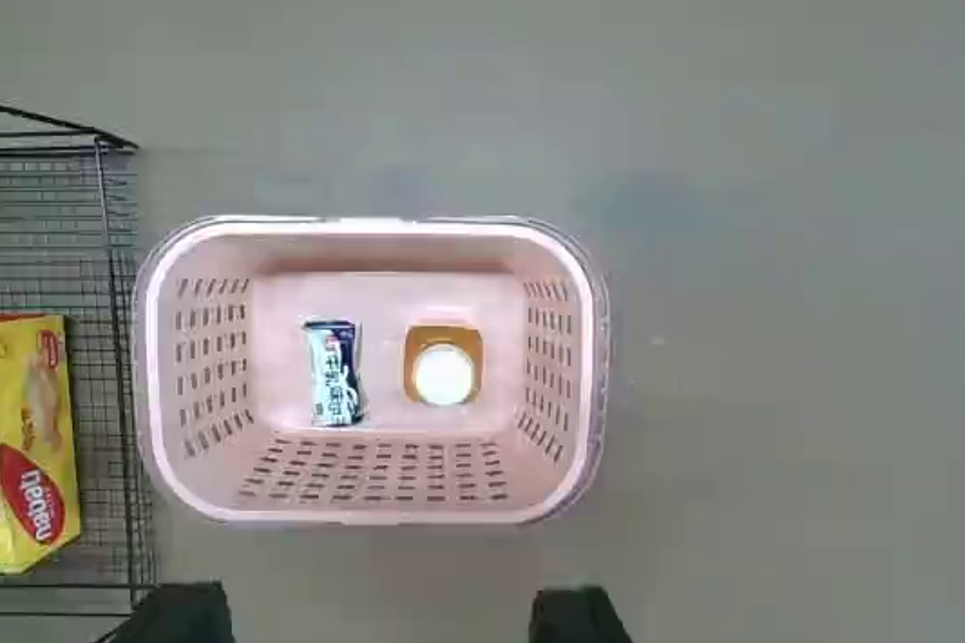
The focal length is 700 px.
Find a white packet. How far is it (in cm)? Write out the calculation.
Position in the image: (328, 375)
Edges: (329, 321), (338, 426)
Span in pixels = sqrt((338 - 329)**2 + (426 - 321)**2) = 105 px
Actual span ~ 8.9 cm
Depth = focal length * actual span / span in pixels = 700 * 8.9 / 105 = 59.3 cm
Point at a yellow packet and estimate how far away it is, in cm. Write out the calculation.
Position in the image: (15, 439)
Edges: (5, 315), (33, 567)
Span in pixels = sqrt((33 - 5)**2 + (567 - 315)**2) = 254 px
Actual span ~ 20.3 cm
Depth = focal length * actual span / span in pixels = 700 * 20.3 / 254 = 55.9 cm
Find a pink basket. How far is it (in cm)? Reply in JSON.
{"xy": [373, 480], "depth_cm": 52.6}
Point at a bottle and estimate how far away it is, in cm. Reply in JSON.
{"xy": [442, 375], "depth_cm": 44.8}
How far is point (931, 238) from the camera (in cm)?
59.7
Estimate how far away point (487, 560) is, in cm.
64.0
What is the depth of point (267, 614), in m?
0.648
